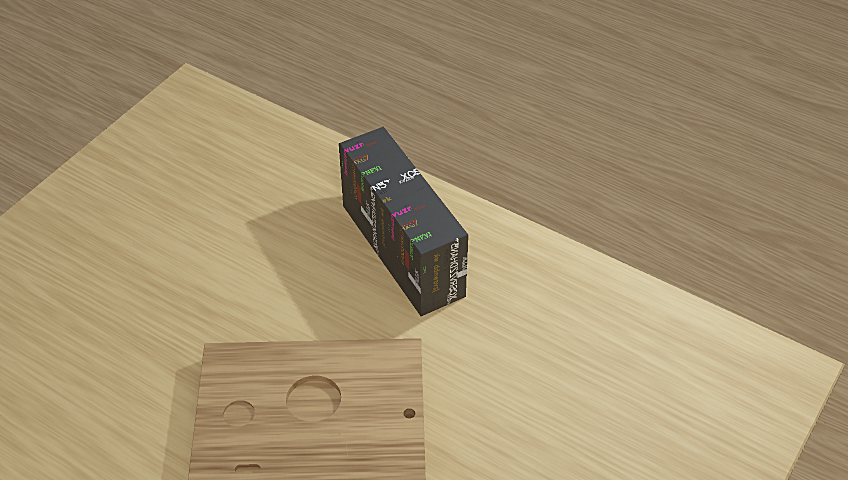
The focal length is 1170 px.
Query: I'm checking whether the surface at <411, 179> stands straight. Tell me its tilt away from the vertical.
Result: 90°
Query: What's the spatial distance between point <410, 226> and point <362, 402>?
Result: 0.168 meters
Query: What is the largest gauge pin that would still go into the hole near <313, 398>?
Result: 0.049 meters
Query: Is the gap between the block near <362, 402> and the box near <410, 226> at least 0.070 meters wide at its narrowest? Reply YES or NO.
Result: NO
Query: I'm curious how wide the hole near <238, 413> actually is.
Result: 0.028 meters
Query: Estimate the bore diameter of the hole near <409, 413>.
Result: 0.011 meters
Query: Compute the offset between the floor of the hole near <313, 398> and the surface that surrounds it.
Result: 0.008 meters
